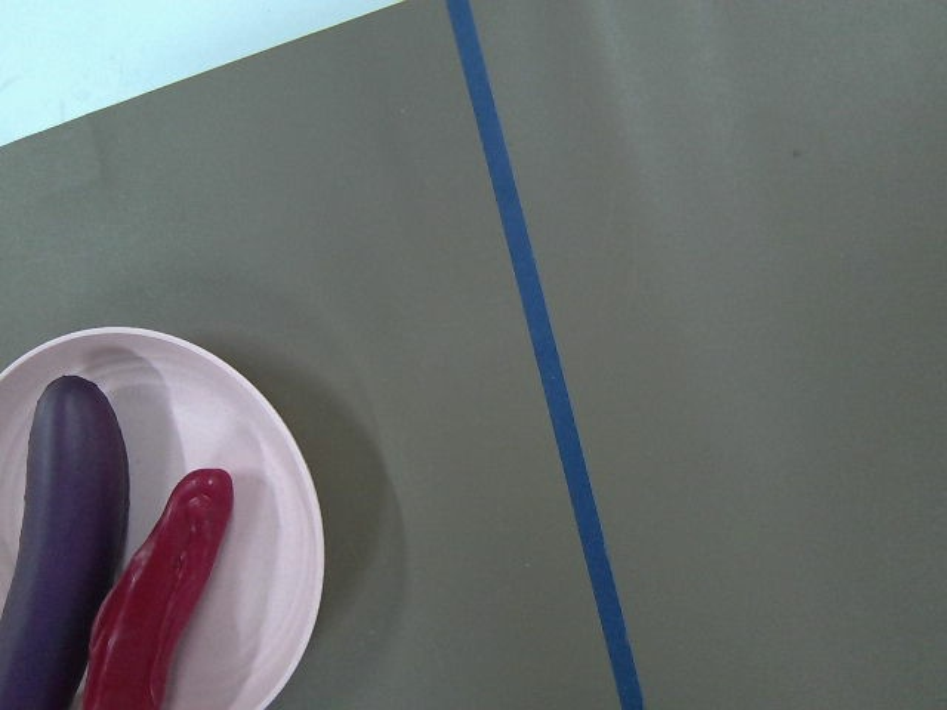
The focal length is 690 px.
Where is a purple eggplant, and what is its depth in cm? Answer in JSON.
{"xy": [61, 548], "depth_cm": 30.7}
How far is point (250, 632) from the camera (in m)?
0.33
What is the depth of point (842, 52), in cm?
28.1
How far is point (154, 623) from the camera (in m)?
0.31
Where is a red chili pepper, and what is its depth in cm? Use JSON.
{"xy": [156, 607], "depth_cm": 30.9}
